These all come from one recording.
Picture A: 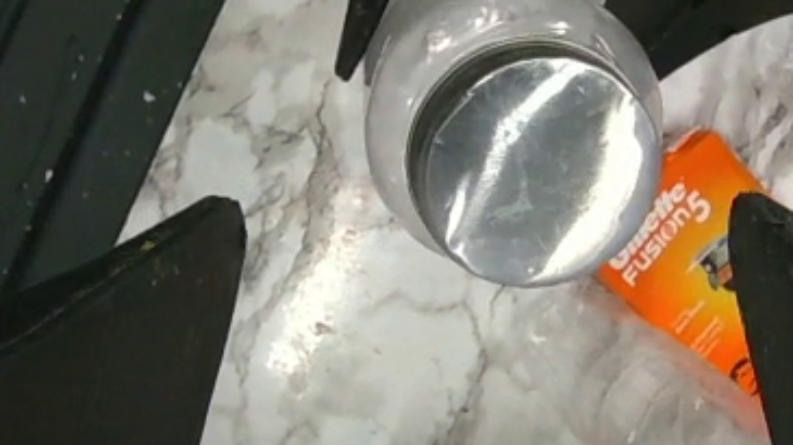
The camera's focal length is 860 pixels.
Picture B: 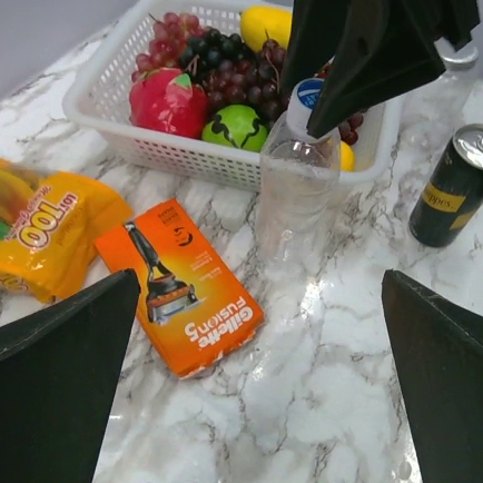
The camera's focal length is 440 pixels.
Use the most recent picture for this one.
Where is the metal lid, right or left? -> Right.
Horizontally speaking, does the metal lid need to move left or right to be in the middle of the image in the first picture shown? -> Left.
